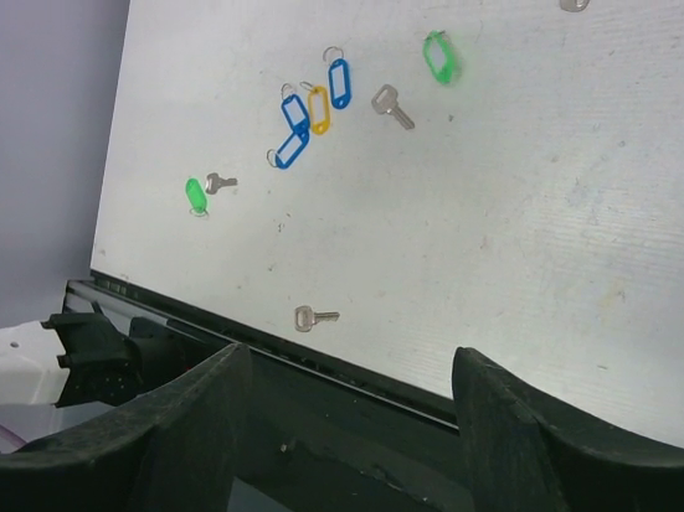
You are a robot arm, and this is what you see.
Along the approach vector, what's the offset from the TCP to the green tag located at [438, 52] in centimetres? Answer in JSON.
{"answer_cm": 33}
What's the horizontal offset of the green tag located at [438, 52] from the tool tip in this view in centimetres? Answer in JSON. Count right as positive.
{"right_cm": 7}
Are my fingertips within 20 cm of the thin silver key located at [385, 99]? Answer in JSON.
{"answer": false}
